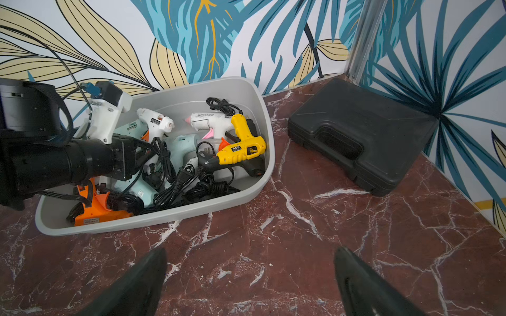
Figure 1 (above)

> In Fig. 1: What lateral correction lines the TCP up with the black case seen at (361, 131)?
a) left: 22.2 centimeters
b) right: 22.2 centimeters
b
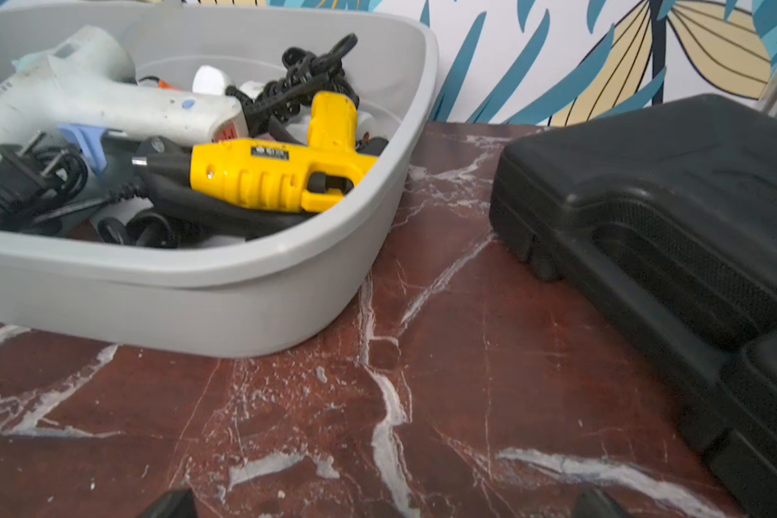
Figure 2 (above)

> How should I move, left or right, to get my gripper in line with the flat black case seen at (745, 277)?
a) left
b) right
b
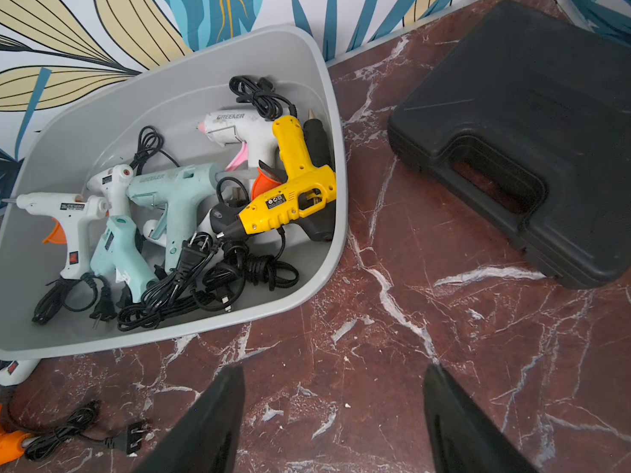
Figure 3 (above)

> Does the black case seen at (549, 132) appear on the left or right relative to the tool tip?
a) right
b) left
a
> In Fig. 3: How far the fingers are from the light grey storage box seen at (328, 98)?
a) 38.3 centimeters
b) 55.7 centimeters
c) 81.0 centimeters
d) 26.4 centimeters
d
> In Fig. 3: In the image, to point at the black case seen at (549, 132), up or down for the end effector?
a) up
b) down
a
